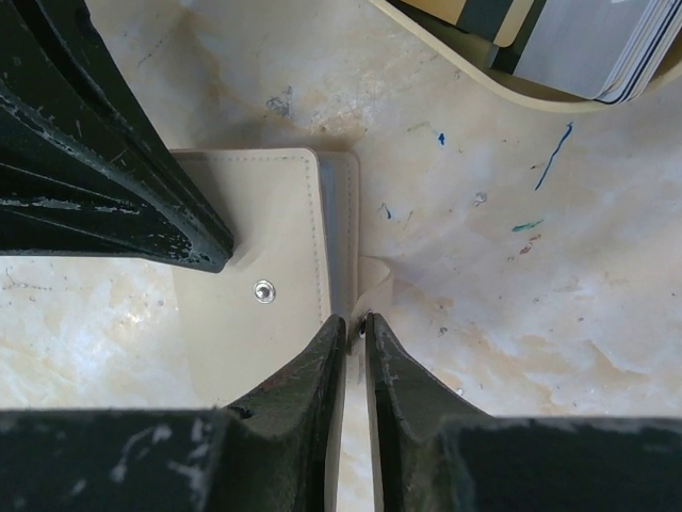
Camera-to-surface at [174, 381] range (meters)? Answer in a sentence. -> Its depth is about 0.239 m.
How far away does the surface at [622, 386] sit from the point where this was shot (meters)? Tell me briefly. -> Maybe 0.174 m.
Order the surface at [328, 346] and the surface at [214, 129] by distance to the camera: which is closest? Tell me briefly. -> Closer: the surface at [328, 346]
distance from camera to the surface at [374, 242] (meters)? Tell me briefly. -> Approximately 0.184 m.
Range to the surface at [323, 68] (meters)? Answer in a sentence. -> The surface at [323, 68] sits about 0.168 m away.
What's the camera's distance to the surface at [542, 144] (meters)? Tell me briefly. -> Roughly 0.155 m.
